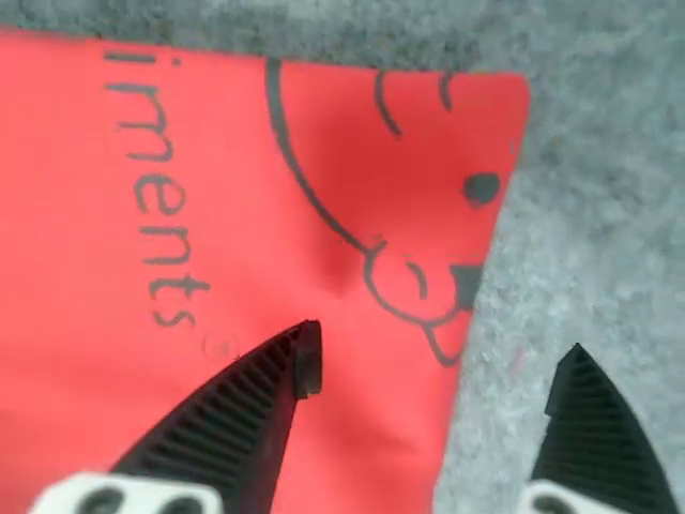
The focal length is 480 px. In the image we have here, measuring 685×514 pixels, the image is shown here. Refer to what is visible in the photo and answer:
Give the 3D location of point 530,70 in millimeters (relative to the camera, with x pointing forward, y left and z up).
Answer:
(128, -47, 49)

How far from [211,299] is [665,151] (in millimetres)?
137

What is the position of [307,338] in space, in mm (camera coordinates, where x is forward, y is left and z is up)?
(120, 11, -20)

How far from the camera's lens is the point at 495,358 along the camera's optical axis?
16.2 centimetres

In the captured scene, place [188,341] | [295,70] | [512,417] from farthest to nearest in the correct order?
[512,417] > [188,341] > [295,70]

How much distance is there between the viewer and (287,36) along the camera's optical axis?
123 mm

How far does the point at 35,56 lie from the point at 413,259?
0.372 ft

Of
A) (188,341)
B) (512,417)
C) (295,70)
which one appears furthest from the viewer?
(512,417)

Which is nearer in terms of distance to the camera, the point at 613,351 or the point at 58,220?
the point at 58,220

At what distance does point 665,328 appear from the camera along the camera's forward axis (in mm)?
156

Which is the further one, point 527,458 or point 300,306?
point 527,458

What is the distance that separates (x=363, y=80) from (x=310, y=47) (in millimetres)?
16

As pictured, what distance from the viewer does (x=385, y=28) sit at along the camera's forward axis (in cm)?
12.2

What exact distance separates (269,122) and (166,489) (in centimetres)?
9.0

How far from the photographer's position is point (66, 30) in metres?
0.123

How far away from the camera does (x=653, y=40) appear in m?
0.125

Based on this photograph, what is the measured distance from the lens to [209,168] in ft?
0.435

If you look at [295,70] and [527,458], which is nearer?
[295,70]

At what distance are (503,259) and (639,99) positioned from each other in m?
0.056

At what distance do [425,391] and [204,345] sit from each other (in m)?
0.073

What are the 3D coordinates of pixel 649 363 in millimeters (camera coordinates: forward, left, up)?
(162, -99, -36)

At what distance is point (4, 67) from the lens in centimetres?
12.3

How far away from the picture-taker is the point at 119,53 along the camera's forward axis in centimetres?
12.3
